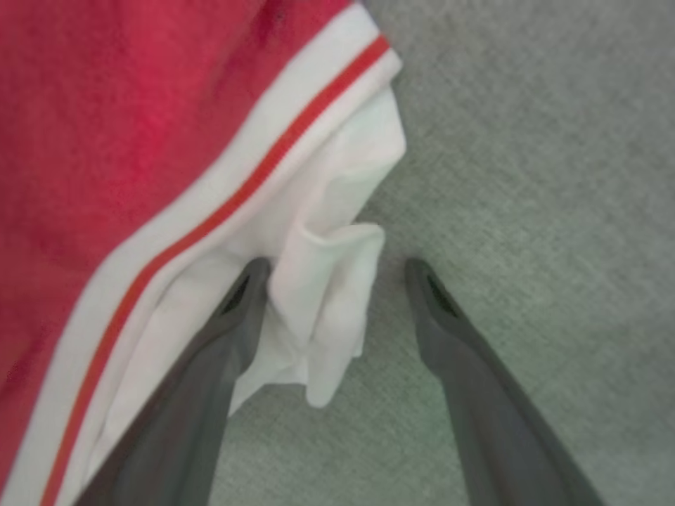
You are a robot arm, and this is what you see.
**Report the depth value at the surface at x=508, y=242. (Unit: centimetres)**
roughly 8.7 centimetres

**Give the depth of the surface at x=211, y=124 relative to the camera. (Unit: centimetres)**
roughly 7.9 centimetres

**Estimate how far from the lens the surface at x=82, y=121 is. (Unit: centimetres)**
roughly 8.1 centimetres

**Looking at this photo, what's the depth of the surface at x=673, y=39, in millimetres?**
roughly 76 millimetres

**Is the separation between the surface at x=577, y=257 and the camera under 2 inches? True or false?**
false

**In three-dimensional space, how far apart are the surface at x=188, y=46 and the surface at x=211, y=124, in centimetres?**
roughly 1.7 centimetres

